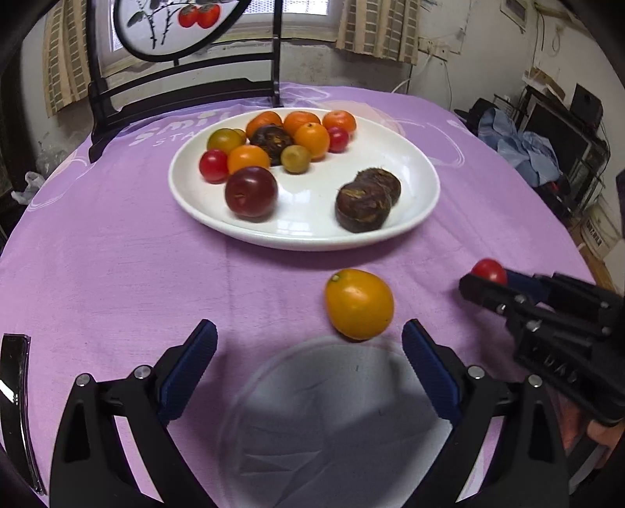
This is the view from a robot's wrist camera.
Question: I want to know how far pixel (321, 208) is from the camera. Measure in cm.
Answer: 19

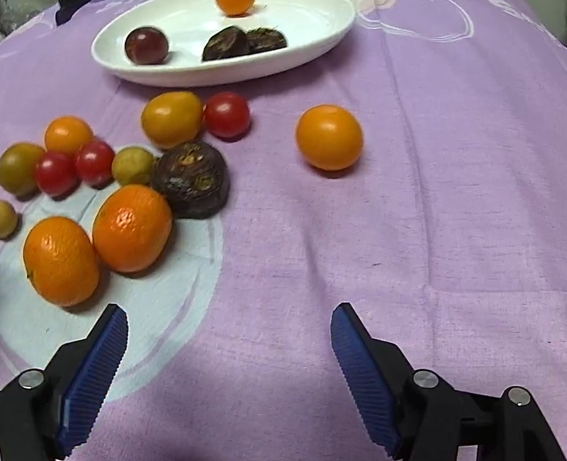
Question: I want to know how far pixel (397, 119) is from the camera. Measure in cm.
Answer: 23

